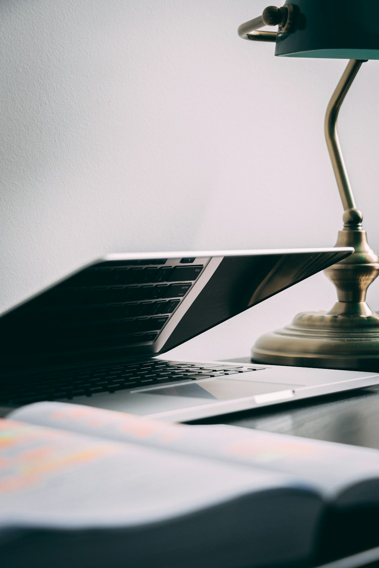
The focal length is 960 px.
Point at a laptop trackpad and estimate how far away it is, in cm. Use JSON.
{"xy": [218, 389], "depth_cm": 68.8}
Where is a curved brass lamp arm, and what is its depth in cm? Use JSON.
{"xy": [334, 136], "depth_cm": 95.0}
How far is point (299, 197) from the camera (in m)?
1.16
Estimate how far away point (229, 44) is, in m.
1.06
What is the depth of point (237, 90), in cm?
107.6
